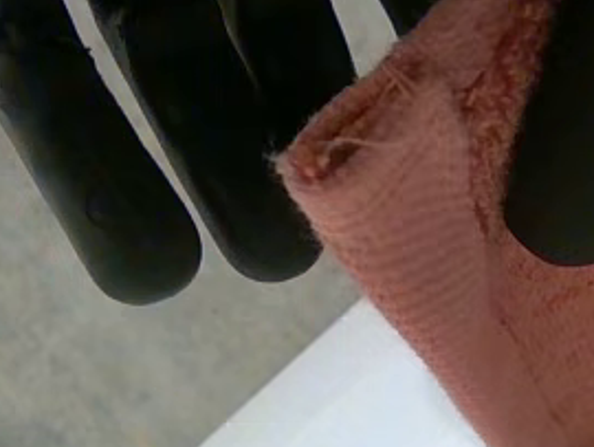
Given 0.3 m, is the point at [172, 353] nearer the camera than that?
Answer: no
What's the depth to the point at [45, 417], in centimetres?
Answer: 65.6 cm.
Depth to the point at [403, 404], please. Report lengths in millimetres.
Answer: It's 410 mm away.
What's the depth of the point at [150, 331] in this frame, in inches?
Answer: I'd say 25.8 in.
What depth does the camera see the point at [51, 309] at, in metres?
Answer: Looks like 0.649 m.
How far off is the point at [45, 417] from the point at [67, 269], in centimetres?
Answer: The distance is about 11.4 cm.
